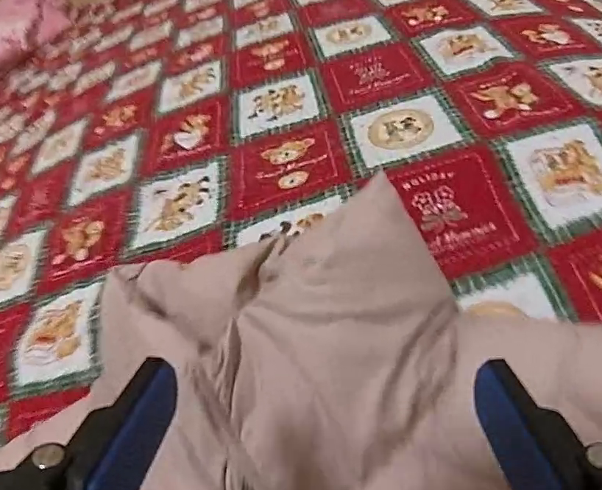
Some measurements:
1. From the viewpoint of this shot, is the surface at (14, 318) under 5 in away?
no
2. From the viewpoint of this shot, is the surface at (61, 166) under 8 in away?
no
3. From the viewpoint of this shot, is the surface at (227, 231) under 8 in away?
no
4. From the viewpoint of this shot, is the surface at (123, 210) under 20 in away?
yes
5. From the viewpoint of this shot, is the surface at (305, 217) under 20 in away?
yes
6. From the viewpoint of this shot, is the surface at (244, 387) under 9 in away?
yes
